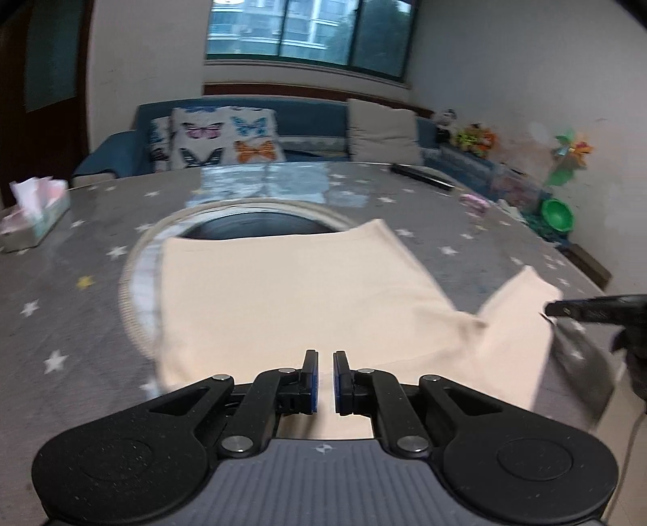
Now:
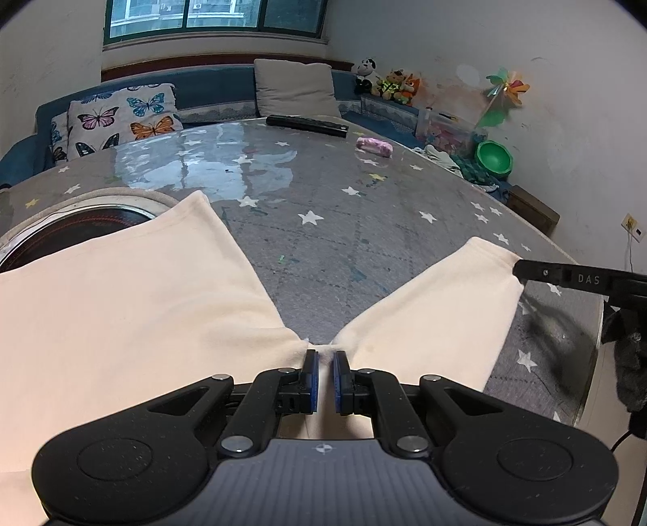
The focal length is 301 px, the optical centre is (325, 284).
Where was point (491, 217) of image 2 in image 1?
[557, 266]
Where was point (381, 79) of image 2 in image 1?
[459, 131]
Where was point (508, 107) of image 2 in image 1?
[573, 167]
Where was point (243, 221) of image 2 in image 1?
[405, 245]
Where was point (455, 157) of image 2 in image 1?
[524, 212]
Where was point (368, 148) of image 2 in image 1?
[470, 203]
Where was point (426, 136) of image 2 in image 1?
[498, 190]
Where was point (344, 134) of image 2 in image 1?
[449, 189]
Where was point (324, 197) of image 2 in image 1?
[451, 238]
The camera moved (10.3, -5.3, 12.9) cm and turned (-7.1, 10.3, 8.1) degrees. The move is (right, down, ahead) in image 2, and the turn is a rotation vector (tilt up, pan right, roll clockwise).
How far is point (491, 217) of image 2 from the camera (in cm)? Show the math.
Same point in image 1: (557, 266)
Lens distortion: too large to triangulate
Estimated depth ~ 38.9 cm
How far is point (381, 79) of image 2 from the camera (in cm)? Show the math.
Same point in image 1: (459, 131)
Lens distortion: too large to triangulate
Estimated depth ~ 198.6 cm
